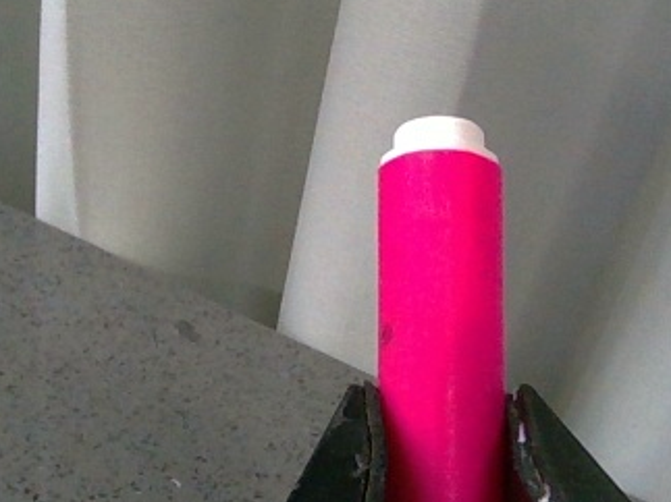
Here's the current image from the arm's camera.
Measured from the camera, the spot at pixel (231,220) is 43.0 cm away.
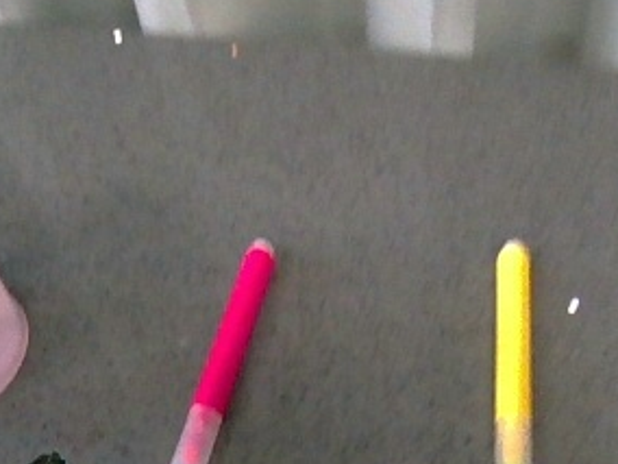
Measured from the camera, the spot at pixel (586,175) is 46.2 cm away.
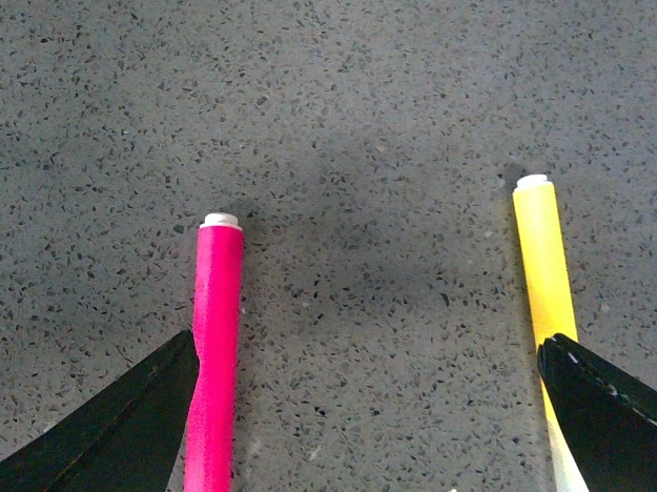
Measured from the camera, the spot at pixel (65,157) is 15.0 cm away.
